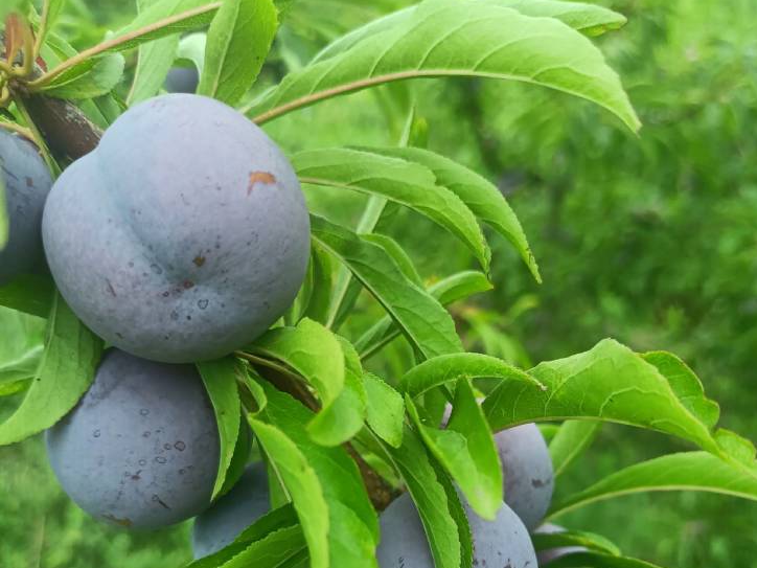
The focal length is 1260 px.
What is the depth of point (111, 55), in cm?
26.1
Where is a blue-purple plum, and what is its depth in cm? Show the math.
Location: (180, 231)
Edges: (97, 334), (260, 131)
Span in the image = √((260 − 97)² + (334 − 131)²) = 260 px
True span ≈ 5.0 cm
Depth = focal length × true span / span in the image = 1260 × 5.0 / 260 = 24.2 cm
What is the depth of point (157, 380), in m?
0.269
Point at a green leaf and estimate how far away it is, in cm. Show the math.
Location: (455, 54)
Edges: (254, 108), (599, 54)
Span in the image = √((599 − 254)² + (108 − 54)²) = 349 px
True span ≈ 7.0 cm
Depth = focal length × true span / span in the image = 1260 × 7.0 / 349 = 25.3 cm
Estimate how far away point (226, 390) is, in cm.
26.3
